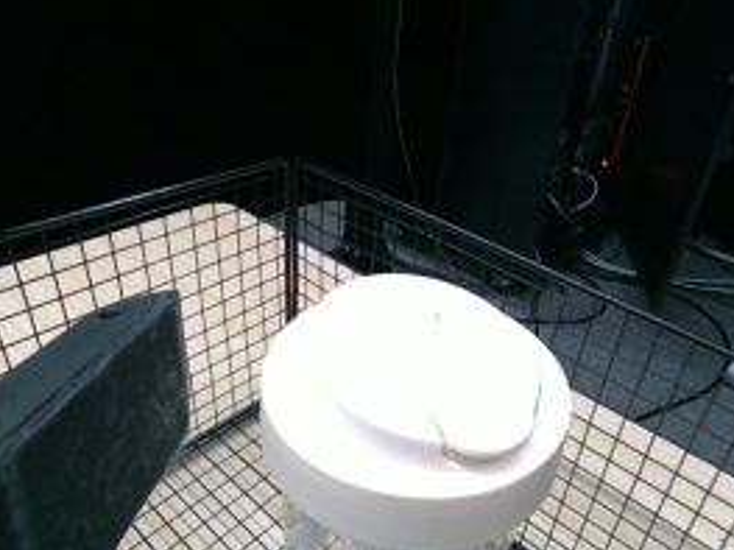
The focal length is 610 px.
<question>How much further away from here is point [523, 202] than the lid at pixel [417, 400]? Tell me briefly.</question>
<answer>It's 145.5 centimeters deeper.</answer>
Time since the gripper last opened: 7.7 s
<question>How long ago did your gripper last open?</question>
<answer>7.7 s ago</answer>
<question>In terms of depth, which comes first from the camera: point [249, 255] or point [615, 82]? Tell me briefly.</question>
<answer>Should be point [249, 255].</answer>
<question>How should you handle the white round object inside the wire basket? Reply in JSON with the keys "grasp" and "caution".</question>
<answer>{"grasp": "close the fingers gently on opposite sides of the round rim", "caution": "keep it upright and avoid hitting the wire basket walls"}</answer>
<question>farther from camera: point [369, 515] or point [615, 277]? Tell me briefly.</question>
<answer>Point [615, 277], it's more distant.</answer>
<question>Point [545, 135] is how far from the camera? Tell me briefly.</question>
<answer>Close to 148.4 centimeters.</answer>
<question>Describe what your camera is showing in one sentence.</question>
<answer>A white, round lid-like object sits in front of a black wire-grid basket on a pale wood-look surface, with a dark gripper finger at the left and cables on the floor in the dim background.</answer>
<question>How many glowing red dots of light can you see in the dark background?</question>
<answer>There is one glowing red dot.</answer>
